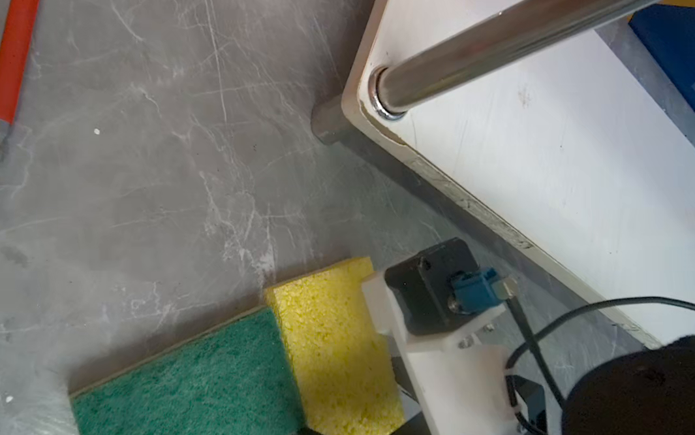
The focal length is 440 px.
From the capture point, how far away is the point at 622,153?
42.6 centimetres

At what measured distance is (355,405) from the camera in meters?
0.28

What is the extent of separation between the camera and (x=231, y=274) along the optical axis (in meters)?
0.26

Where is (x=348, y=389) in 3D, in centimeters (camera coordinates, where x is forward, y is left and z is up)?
(27.9, 0.2, -10.0)

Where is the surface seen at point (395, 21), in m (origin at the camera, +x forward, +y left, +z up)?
(0.272, -0.025, 0.108)

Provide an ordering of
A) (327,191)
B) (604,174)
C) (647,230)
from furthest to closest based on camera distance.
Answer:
(647,230)
(604,174)
(327,191)

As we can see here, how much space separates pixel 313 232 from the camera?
0.30m

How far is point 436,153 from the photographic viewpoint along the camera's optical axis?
28.3cm

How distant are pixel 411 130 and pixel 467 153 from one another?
0.05m

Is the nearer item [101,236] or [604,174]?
[101,236]

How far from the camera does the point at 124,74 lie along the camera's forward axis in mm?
226

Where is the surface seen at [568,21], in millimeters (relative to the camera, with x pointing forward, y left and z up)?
(193, -82, 71)

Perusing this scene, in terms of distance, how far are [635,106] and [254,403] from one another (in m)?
0.41

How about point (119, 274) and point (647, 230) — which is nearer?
point (119, 274)

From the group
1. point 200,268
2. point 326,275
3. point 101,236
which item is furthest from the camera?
point 326,275

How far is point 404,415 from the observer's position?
307 mm

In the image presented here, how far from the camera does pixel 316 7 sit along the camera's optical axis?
318mm

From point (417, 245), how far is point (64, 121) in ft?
0.85

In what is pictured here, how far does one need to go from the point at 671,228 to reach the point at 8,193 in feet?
1.72

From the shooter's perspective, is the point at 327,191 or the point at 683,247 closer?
the point at 327,191

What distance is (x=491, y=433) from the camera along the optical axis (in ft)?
0.69

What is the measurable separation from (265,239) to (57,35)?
0.520 ft

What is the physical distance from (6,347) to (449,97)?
0.924 feet
